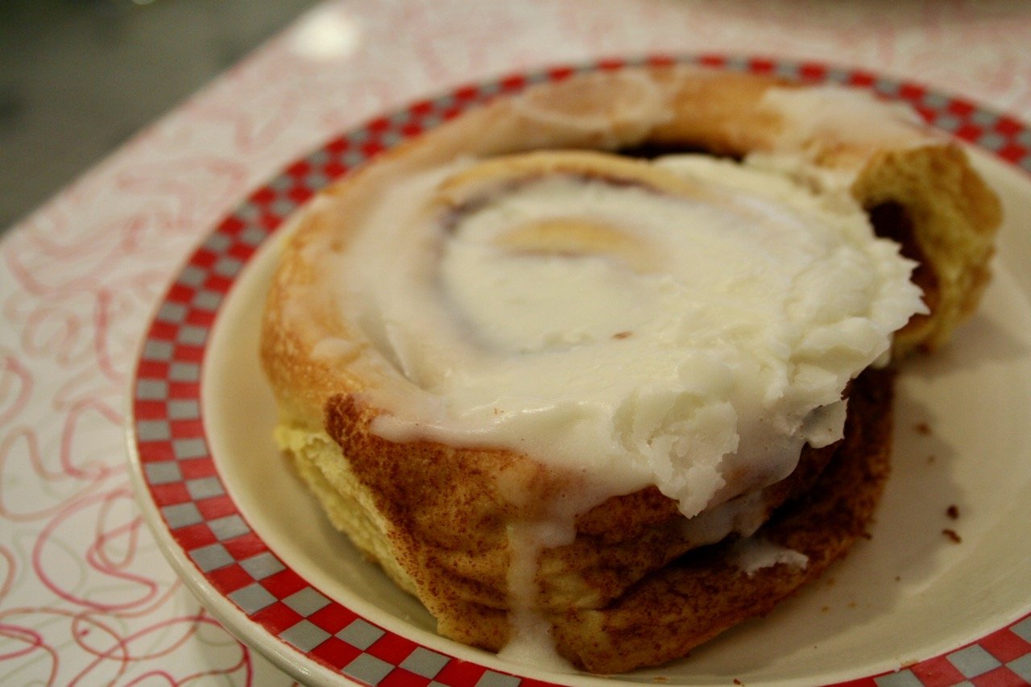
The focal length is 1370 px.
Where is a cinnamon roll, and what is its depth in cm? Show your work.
Position in the image: (622, 349)
Endpoints: (302, 473), (993, 200)
Apparent size = √((993 - 302)² + (473 - 200)²) = 743 px
Actual size ≈ 12.9 cm
Depth = focal length × actual size / apparent size = 1370 × 12.9 / 743 = 23.8 cm
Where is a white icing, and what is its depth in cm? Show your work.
Position in the image: (625, 337)
Endpoints: (324, 345), (921, 308)
Apparent size = √((921 - 324)² + (345 - 308)²) = 598 px
Actual size ≈ 10.2 cm
Depth = focal length × actual size / apparent size = 1370 × 10.2 / 598 = 23.4 cm
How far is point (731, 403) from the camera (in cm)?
21.4
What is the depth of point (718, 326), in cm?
22.7
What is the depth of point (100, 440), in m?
0.284
